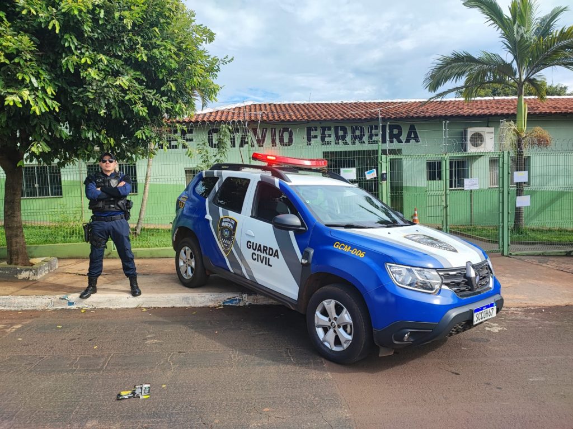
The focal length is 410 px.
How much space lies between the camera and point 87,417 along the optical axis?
2877 mm

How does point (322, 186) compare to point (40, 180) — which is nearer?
point (322, 186)

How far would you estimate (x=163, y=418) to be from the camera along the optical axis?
2.88m

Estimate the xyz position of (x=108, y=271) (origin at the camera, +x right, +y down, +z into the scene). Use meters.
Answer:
(-3.29, 1.05, 7.54)

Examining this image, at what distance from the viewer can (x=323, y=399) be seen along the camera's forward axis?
316 centimetres

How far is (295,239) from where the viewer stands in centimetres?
416

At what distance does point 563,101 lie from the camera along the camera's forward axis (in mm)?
16578

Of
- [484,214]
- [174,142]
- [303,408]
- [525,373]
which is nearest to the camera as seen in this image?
[303,408]

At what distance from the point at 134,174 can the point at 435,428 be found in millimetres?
10856

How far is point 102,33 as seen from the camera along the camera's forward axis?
212 inches

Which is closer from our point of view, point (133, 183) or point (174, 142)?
point (133, 183)

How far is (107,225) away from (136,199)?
6499 mm

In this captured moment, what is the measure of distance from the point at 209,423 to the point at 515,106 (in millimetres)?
16760

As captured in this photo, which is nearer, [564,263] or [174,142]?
[564,263]

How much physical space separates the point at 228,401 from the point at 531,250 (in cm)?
866

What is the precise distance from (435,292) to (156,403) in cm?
237

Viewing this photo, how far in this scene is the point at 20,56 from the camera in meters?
4.81

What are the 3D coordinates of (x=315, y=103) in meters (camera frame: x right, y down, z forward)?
(1.29, -4.86, 17.84)

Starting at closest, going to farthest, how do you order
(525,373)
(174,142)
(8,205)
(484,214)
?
(525,373) < (8,205) < (484,214) < (174,142)

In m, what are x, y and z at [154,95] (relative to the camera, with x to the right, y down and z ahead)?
(-1.94, -1.75, 5.98)

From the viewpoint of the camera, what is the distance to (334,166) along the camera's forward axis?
9969mm

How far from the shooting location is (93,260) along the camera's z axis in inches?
216

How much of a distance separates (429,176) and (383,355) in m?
7.72
